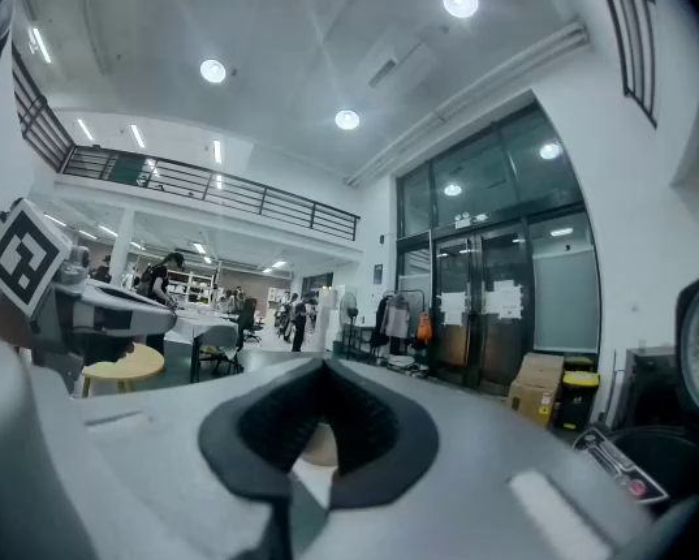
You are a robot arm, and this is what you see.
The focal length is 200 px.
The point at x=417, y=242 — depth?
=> Roughly 392 centimeters
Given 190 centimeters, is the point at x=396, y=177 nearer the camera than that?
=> No
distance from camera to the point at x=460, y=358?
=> Roughly 290 centimeters
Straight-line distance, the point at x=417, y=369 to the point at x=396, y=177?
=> Roughly 434 centimeters
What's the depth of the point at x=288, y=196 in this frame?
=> Roughly 416 centimeters
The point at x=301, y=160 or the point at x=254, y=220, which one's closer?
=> The point at x=254, y=220
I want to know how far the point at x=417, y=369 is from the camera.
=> Roughly 326 centimeters
